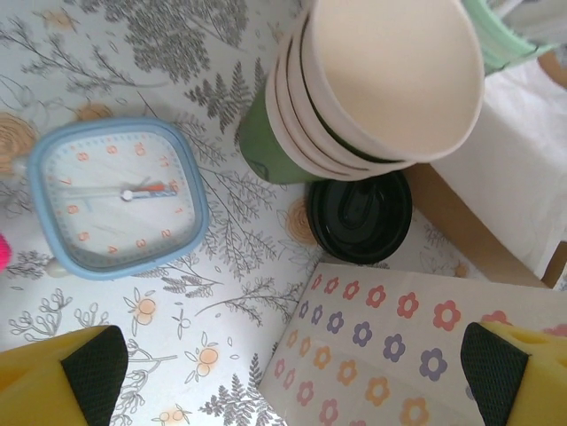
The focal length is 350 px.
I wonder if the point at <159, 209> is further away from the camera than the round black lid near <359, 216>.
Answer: No
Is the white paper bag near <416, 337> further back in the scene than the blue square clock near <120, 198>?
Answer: No
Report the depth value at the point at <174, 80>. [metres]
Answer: 0.257 meters
